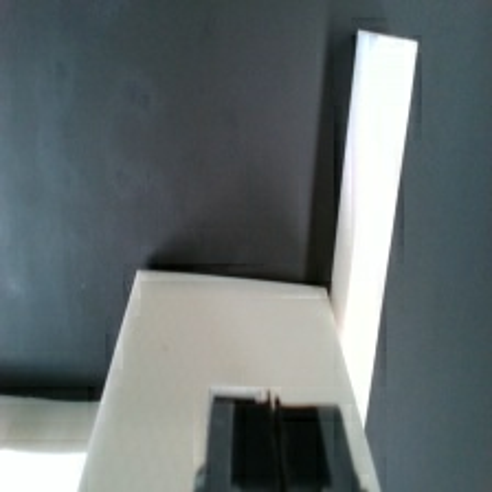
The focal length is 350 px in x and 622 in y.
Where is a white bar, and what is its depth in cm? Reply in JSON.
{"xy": [385, 64], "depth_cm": 17.4}
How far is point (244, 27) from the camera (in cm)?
19.5
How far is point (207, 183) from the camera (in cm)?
21.1
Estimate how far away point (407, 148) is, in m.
0.214
